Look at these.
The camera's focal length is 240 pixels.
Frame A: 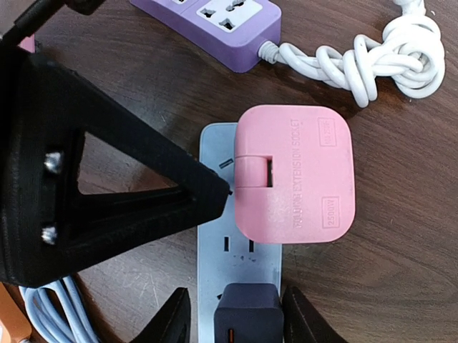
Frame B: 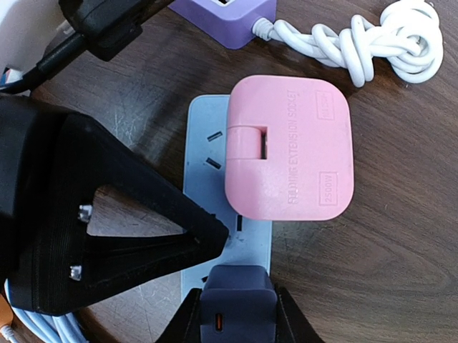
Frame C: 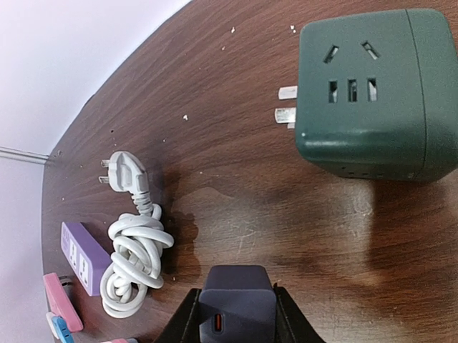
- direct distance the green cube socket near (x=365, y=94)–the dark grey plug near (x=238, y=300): 79 mm.
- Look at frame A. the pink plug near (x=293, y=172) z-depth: 107 mm.
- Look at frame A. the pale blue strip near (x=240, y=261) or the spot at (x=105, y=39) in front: The pale blue strip near (x=240, y=261).
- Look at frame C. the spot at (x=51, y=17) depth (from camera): 227 mm.
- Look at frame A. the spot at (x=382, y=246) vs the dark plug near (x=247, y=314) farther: The spot at (x=382, y=246).
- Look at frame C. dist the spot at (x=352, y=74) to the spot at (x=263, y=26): 131 mm.
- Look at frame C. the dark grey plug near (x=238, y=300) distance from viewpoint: 77 mm.
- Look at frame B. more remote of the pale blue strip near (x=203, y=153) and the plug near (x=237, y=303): The pale blue strip.
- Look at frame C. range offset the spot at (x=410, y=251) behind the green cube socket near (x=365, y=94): 28 mm.
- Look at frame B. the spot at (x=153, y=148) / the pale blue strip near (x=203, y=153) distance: 47 mm.
